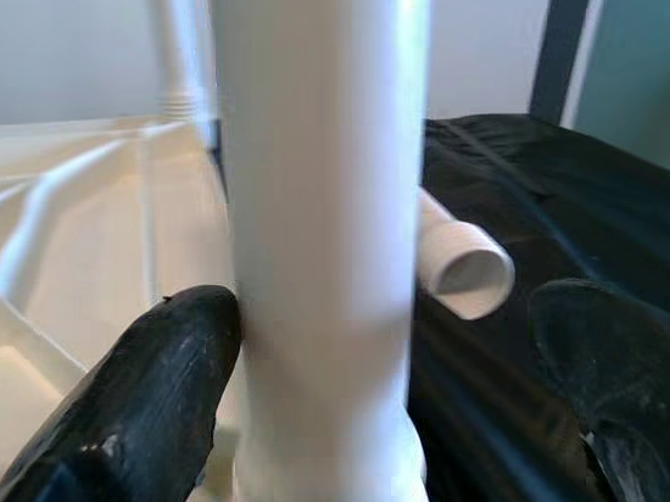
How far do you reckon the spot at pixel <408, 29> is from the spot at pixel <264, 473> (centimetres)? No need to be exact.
9 cm.
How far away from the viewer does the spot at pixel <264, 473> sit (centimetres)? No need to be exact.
10 cm.
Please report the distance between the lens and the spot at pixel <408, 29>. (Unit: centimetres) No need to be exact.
8 cm.
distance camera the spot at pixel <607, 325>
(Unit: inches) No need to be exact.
3 in.
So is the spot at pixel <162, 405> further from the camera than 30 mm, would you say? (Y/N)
Y.
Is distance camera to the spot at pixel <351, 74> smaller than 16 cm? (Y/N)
Y.
